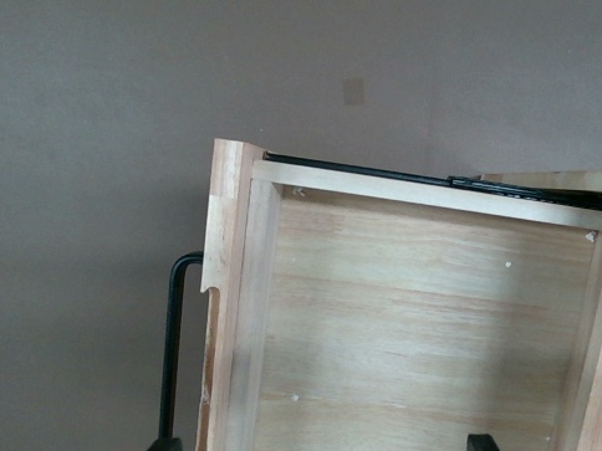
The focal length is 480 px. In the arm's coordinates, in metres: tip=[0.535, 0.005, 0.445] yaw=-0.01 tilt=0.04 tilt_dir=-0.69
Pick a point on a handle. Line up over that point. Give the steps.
Handle: at (174, 336)
Where the gripper would land: (332, 277)
Gap right in the picture ≈ -0.115 m
Gap up in the picture ≈ -0.032 m
Picture right, in the arm's axes = (cos(yaw), sin(yaw)) = (cos(-0.01), sin(-0.01)) = (1.000, -0.010)
Picture up, in the arm's axes = (-sin(yaw), cos(yaw)) = (0.010, 1.000)
Move = gap right · picture right + gap up · picture up = -0.115 · (1.000, -0.010) + (-0.032) · (0.010, 1.000) = (-0.115, -0.031) m
Target = tip + move = (0.535, 0.005) + (-0.115, -0.031) = (0.420, -0.026) m
Length of the move = √((-0.115)² + (-0.031)²) = 0.119 m
Lined up before the move (within 0.02 m)? 0.119 ≥ 0.02, so no
